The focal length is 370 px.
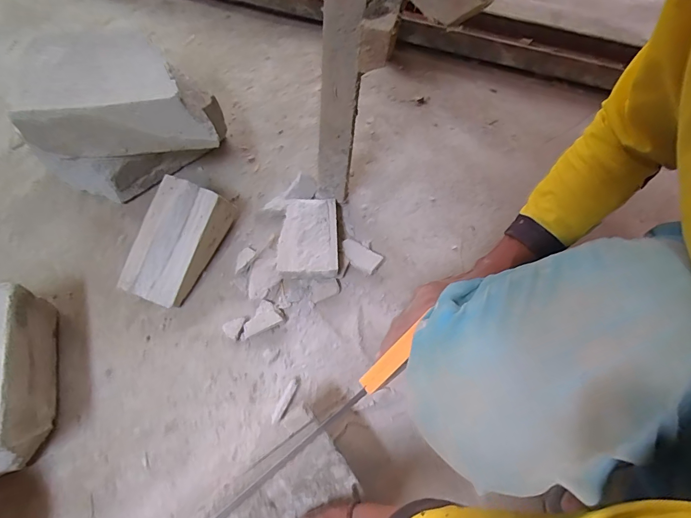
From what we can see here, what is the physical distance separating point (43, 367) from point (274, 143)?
0.554 metres

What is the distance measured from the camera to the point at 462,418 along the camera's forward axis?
21.1 centimetres

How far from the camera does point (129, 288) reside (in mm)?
616

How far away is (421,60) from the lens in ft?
3.071

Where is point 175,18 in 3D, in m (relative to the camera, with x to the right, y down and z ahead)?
(-0.436, -0.617, 0.978)

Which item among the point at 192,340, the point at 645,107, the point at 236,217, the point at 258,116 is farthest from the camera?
the point at 258,116

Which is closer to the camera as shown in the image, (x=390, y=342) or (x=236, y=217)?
(x=390, y=342)

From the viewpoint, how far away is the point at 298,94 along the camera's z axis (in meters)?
0.894

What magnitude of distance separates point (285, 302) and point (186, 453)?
25.3cm

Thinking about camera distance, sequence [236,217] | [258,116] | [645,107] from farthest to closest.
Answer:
1. [258,116]
2. [236,217]
3. [645,107]

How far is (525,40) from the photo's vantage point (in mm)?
942

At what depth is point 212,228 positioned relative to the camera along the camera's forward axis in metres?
0.640

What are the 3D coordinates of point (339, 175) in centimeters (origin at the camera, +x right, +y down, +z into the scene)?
(-1.0, -14.9, 66.7)

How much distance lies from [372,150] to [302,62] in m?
0.335

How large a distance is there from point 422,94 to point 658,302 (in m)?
0.797

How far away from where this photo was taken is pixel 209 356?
584mm

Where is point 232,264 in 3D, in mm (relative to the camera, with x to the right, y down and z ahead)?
(-197, 10, 667)

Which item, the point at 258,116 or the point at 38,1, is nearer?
the point at 258,116

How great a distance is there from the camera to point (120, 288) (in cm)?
61.9

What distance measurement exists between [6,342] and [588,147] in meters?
0.745

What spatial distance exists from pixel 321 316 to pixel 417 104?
1.918ft

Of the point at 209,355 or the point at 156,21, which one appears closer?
the point at 209,355

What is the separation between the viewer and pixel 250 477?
42.8 centimetres
